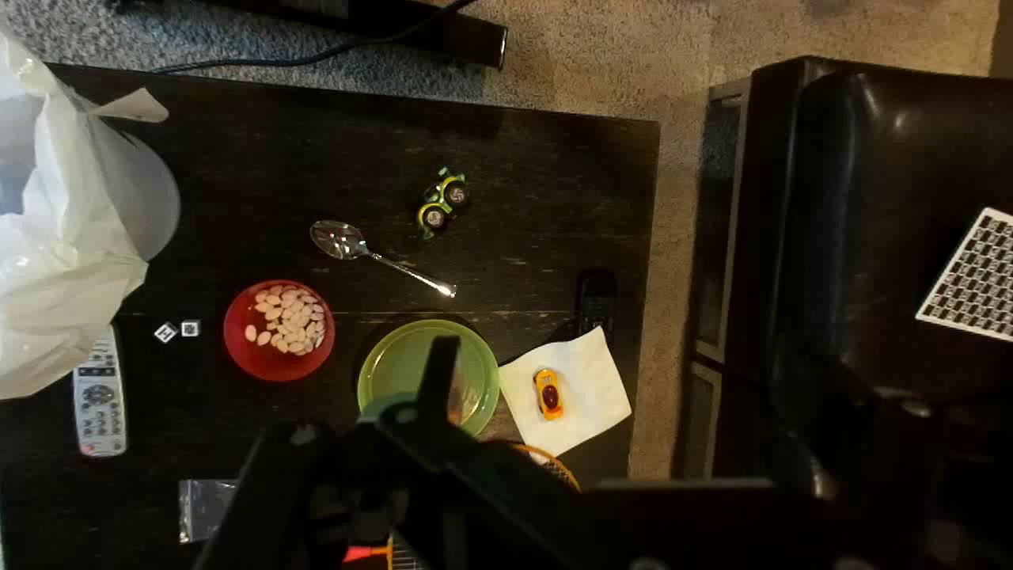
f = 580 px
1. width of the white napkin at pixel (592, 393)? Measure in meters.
Approximately 0.161 meters.
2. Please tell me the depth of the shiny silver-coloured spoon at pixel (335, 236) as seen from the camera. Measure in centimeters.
Approximately 70.5 centimeters.
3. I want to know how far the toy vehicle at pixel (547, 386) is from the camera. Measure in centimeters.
Approximately 80.3 centimeters.
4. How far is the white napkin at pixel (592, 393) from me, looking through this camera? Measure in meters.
Approximately 0.822 meters.
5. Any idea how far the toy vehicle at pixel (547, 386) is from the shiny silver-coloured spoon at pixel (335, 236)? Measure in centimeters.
Approximately 34.4 centimeters.
